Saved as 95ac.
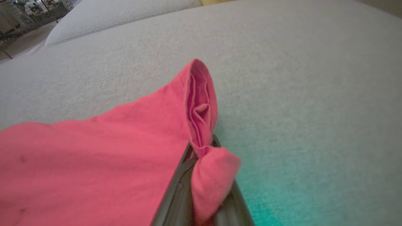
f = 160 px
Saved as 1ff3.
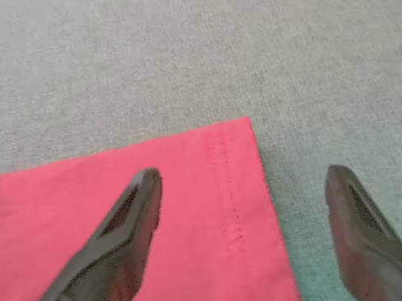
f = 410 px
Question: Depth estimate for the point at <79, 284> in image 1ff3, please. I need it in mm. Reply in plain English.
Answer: I'd say 76 mm.

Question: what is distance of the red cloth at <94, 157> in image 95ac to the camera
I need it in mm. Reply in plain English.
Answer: I'd say 112 mm.

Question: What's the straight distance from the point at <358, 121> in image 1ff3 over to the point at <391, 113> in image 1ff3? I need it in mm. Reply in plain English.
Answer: My estimate is 15 mm.

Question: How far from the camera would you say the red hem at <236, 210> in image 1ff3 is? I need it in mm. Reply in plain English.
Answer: 144 mm, roughly.

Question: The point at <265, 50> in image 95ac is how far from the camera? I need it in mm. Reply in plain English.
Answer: Roughly 176 mm.

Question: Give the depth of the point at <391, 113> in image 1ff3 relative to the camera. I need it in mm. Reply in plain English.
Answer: Roughly 168 mm from the viewpoint.

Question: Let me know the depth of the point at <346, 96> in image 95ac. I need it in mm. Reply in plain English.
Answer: Somewhere near 130 mm.

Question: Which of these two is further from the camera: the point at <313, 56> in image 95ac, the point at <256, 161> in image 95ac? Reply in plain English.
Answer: The point at <313, 56> in image 95ac sits farther back.

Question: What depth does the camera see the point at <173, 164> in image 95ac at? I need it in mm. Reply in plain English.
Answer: Maybe 104 mm.

